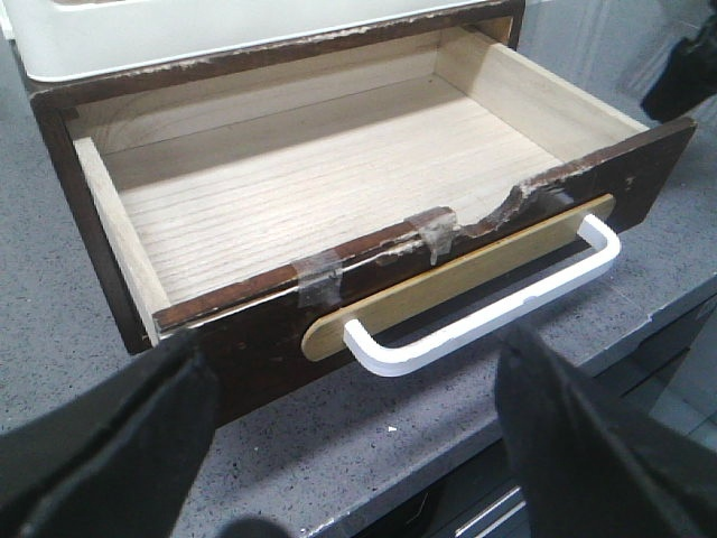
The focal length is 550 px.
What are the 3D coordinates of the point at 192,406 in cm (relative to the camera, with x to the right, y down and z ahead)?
(-3.0, 2.9, 9.9)

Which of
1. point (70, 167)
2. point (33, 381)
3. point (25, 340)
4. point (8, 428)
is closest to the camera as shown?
point (70, 167)

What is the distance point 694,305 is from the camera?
1.599 ft

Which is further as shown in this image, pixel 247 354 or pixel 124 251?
pixel 124 251

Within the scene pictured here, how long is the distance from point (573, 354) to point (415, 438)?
14.1 centimetres

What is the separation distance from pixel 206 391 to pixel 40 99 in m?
0.24

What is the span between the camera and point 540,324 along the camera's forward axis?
436mm

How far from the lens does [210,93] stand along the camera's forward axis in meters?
0.40

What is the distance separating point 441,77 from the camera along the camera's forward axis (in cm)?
48.9

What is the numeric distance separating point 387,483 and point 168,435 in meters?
0.28

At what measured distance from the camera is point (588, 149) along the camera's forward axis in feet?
1.25

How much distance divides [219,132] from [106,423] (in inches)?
14.28

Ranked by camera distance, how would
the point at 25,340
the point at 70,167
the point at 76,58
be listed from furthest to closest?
1. the point at 25,340
2. the point at 70,167
3. the point at 76,58

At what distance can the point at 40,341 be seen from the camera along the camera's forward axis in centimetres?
41.9

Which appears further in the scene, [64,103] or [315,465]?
[315,465]

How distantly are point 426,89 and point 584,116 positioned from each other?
14.6 cm

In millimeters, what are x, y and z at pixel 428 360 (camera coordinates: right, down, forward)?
(30, 51, 243)

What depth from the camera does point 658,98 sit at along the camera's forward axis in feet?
1.64

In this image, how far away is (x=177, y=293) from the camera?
30.2cm

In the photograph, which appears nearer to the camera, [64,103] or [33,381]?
[64,103]

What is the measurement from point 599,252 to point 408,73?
0.860ft

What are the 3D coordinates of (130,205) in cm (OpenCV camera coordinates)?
(-14.7, -2.5, 35.4)

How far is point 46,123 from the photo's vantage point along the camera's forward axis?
0.29 m
